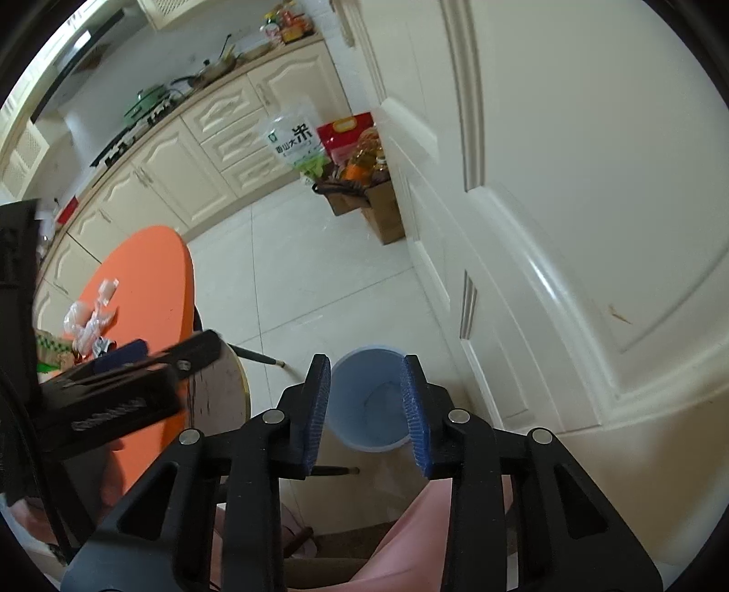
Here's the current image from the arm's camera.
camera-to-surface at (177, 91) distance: 42.5 inches
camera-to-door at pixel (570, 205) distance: 5.2 inches
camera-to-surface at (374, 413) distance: 31.6 inches
